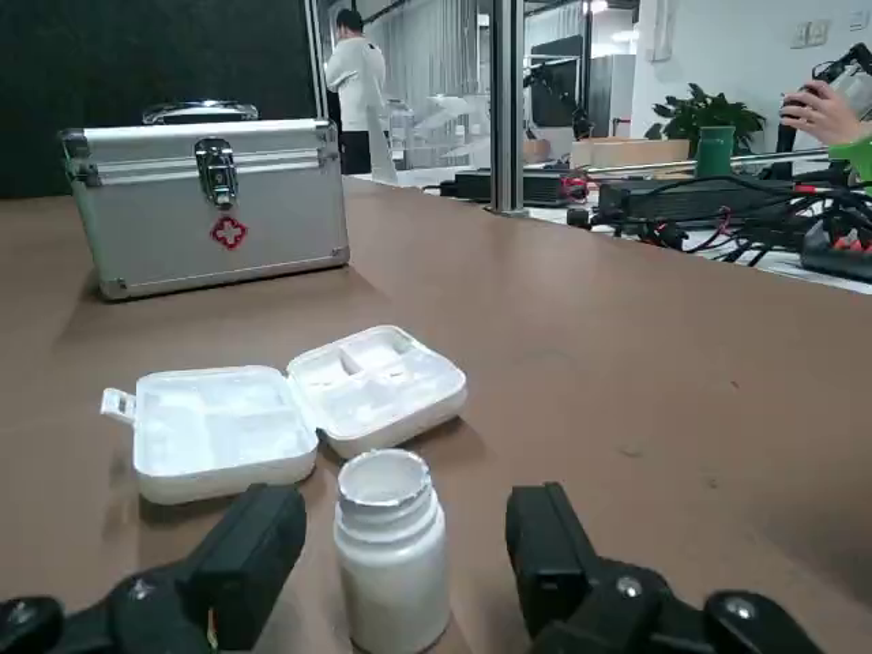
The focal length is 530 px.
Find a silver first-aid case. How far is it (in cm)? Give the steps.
Location: (205, 205)
Endpoints: (81, 214), (340, 175)
Size in the image = √((340 − 81)² + (214 − 175)²) = 262 px
Actual size ≈ 24.3 cm
Depth = focal length × actual size / size in the image = 530 × 24.3 / 262 = 49.2 cm
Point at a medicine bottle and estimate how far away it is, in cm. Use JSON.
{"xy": [391, 510], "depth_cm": 13.9}
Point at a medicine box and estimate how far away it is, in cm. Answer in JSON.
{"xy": [293, 410], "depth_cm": 26.9}
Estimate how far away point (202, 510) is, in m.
0.221
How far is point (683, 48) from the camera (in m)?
3.839
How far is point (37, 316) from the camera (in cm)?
48.6
